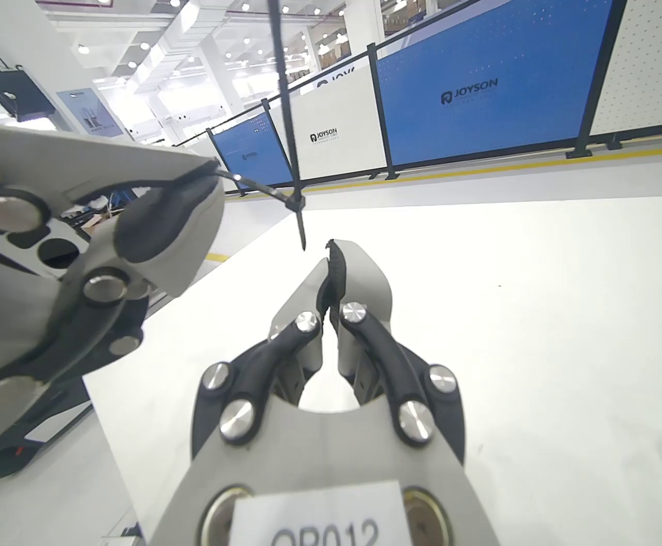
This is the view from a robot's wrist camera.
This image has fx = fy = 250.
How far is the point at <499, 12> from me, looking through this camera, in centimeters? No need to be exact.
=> Looks like 148 centimeters.
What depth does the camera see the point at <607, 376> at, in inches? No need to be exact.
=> About 7 inches.
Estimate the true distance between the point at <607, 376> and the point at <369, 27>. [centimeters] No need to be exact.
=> Looks like 657 centimeters.
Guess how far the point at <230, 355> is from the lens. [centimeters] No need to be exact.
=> It's about 32 centimeters away.
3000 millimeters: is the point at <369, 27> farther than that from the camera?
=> yes
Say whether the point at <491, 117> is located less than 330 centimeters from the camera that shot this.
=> yes
